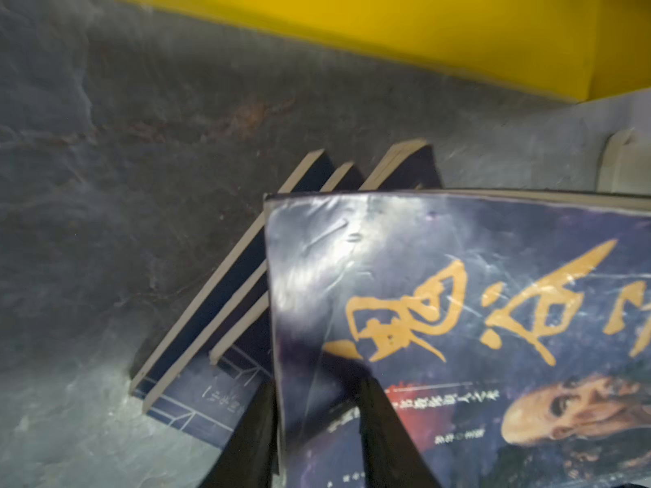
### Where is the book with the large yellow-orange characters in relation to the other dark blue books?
It is on top of the other dark blue books.

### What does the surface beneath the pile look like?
Dark grey, worn and stained

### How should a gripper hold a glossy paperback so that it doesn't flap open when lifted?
Grip it firmly by the spine

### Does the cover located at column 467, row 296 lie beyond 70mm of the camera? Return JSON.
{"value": true}

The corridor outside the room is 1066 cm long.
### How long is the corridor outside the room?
The corridor is 1066 cm long.

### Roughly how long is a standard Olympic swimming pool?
50 metres

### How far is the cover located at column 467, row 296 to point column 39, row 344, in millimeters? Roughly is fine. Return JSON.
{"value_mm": 150}

